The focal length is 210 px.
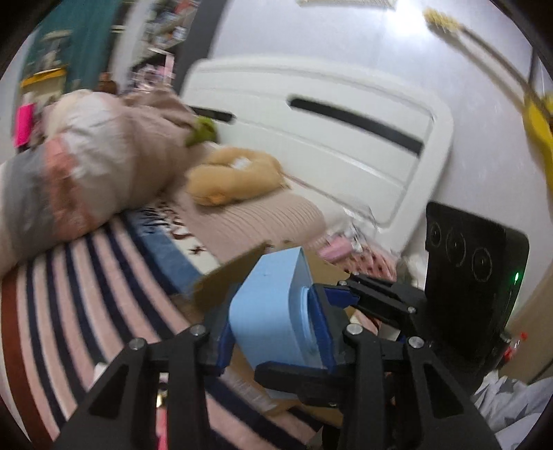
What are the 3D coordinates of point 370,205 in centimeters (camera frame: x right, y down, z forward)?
(31.7, -9.5, 65.7)

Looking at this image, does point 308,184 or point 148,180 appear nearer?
point 148,180

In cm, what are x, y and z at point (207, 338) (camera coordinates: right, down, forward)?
(-2.9, 4.4, 7.9)

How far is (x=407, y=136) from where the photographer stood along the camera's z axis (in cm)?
53.1

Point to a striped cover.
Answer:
(69, 294)

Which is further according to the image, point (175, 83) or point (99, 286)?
point (175, 83)

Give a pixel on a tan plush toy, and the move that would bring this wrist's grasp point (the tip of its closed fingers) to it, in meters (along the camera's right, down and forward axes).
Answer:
(235,180), offset (-0.105, -0.175, 0.407)

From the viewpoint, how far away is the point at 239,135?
0.910 meters

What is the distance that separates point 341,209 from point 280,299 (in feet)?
2.006

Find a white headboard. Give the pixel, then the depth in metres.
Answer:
(311, 132), 0.716 metres

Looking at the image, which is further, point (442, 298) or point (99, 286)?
point (99, 286)

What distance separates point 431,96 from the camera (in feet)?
1.438

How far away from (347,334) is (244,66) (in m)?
1.152

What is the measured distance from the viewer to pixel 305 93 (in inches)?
27.07

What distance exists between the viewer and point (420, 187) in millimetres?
546

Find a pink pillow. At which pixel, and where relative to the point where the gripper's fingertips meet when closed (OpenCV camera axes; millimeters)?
(263,222), offset (-29, -63, 361)

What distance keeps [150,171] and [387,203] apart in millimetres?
731

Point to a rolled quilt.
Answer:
(90, 166)

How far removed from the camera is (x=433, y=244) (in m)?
0.112

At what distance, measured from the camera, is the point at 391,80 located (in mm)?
499

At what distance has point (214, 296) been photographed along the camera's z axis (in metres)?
0.227

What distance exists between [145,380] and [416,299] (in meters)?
0.176
